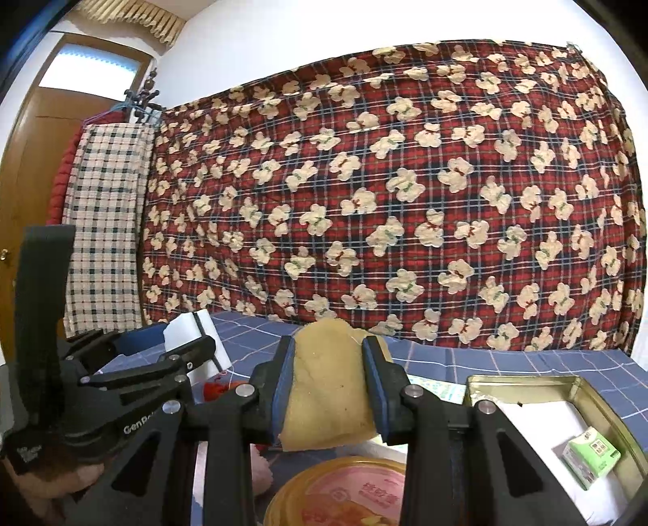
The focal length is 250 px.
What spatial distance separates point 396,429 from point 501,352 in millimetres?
513

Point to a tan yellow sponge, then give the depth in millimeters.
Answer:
[328,384], 93 millimeters

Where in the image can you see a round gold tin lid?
(340, 493)

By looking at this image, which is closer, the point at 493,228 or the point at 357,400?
the point at 357,400

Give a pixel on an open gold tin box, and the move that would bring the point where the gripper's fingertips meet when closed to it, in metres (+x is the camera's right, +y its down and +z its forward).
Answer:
(526,384), offset (0.258, 0.101, 0.094)

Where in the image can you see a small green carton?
(591, 457)

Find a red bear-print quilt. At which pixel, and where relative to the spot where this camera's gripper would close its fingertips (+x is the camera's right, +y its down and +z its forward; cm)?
[385, 194], offset (11.7, -20.8, 34.8)

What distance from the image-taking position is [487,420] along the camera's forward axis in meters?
0.056

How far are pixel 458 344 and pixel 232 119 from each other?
2.846ft

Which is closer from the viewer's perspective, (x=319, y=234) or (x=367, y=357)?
(x=367, y=357)

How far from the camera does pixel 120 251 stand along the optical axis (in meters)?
0.732

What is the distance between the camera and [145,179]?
775mm

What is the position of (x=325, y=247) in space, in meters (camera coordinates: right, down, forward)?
(-0.004, -0.068, 0.539)

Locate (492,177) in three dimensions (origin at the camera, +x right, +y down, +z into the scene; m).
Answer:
(0.337, -0.206, 0.395)

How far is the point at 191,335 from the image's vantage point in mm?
168

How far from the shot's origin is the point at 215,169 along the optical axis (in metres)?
0.643

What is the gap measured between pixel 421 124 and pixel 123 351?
24.40 inches

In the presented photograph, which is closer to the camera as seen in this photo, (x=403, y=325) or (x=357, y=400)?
(x=357, y=400)

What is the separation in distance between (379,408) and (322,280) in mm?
483

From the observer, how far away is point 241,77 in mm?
574

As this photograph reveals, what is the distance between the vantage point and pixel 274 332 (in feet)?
1.809

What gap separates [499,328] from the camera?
0.438m
